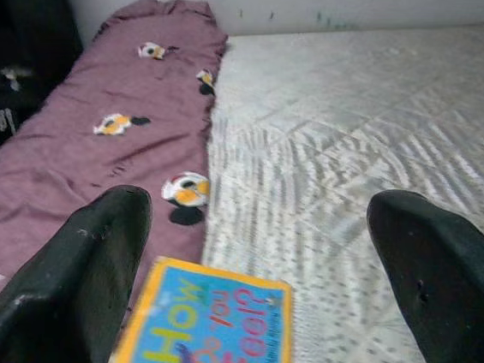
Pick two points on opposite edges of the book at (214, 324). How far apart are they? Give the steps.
True span ≈ 18.9 cm
Endpoints: (128, 324), (291, 324)
Span in pixels = 291 - 128 = 163 px
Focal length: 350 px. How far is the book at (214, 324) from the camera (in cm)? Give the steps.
Distance = focal length * true span / span in pixels = 350 * 18.9 / 163 = 40.6 cm
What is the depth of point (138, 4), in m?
1.271
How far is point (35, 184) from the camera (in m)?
0.629
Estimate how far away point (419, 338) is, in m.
0.077
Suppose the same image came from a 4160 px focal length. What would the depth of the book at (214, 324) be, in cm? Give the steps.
Distance = focal length * true span / span in pixels = 4160 * 18.9 / 163 = 482.4 cm
